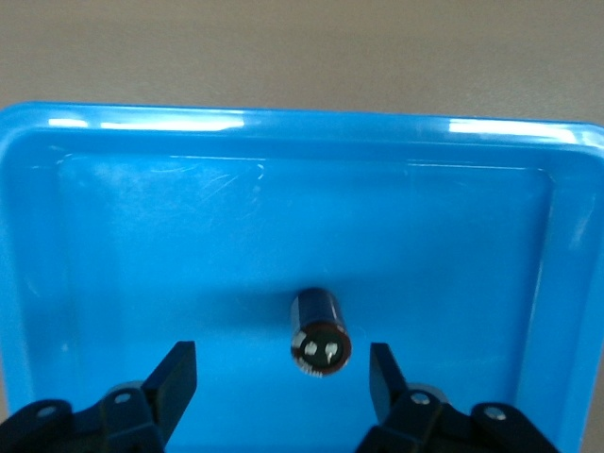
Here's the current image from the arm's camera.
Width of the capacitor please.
around 2.6 cm

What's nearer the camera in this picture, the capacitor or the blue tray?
the capacitor

